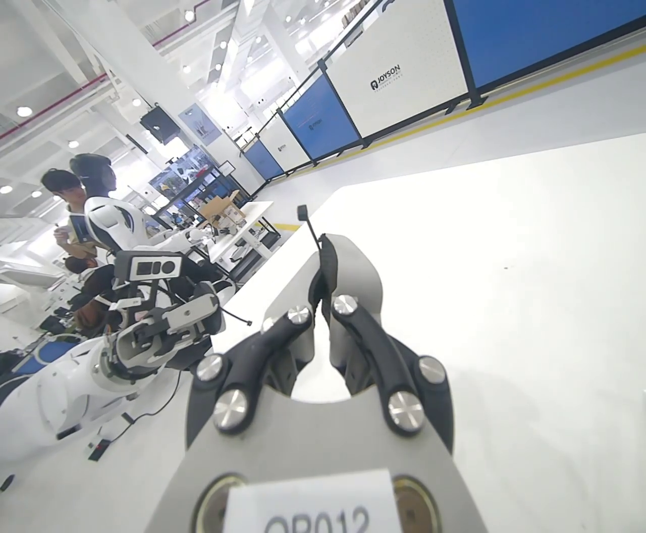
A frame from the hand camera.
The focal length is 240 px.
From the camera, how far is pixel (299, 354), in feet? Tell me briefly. Approximately 0.3 ft.
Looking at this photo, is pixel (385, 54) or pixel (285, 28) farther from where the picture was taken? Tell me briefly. That would be pixel (285, 28).
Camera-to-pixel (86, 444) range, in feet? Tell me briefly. It's 6.7 ft away.
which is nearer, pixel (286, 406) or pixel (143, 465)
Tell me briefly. Pretty sure it's pixel (286, 406).
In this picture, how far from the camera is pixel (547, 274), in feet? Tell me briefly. Maybe 0.7 ft.
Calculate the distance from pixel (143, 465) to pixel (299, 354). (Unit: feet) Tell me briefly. Close to 7.2 ft.
